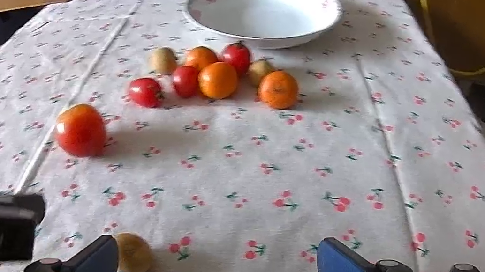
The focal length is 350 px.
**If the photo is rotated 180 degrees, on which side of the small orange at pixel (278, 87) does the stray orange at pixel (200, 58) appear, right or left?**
right

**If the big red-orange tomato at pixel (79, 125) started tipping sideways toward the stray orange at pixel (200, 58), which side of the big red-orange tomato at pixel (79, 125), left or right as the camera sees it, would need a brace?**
right

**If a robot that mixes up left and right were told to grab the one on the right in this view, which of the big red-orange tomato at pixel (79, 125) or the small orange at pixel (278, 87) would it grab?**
the big red-orange tomato

